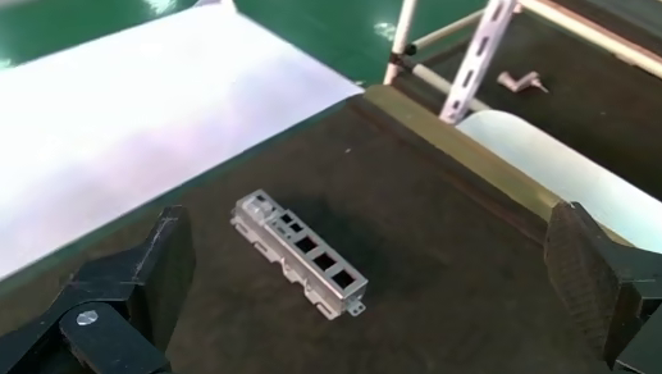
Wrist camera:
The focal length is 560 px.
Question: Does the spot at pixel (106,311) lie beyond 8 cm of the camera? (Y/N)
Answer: Y.

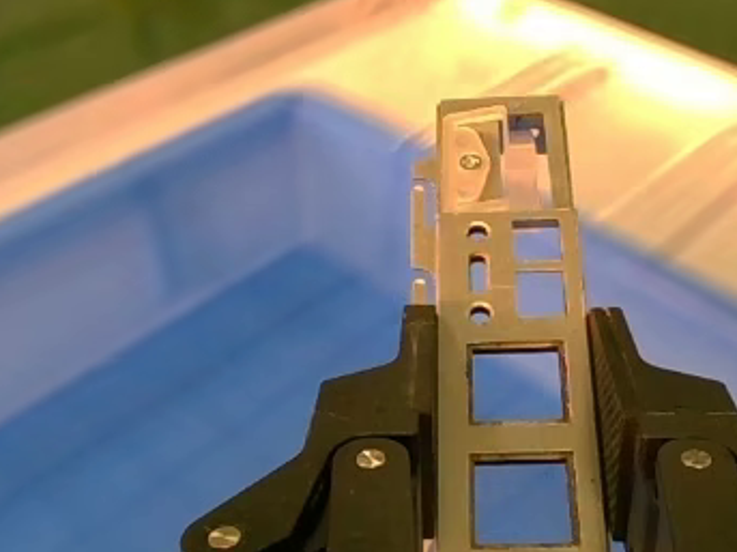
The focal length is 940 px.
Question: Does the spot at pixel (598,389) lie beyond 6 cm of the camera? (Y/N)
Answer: Y.

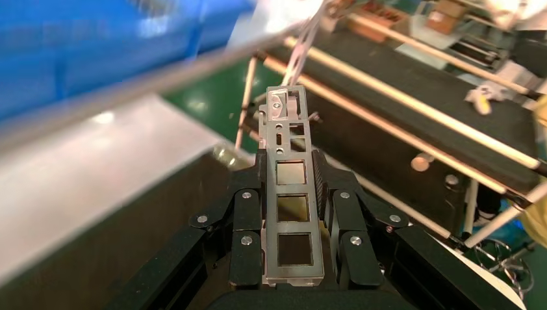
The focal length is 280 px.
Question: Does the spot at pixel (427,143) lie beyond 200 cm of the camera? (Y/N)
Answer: N.

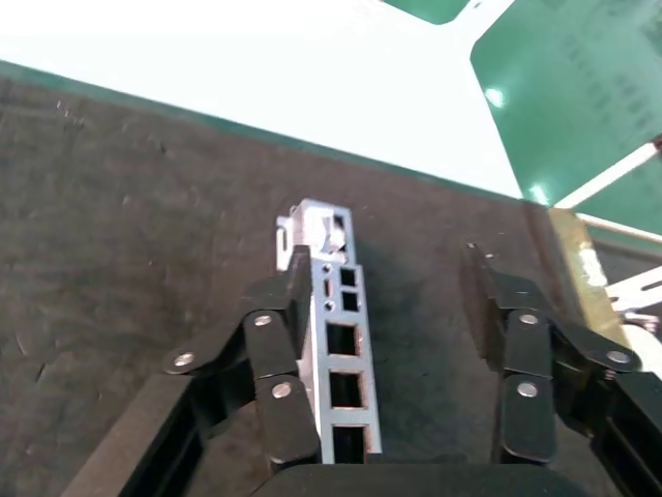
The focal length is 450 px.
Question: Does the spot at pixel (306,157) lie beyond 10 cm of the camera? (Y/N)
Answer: Y.

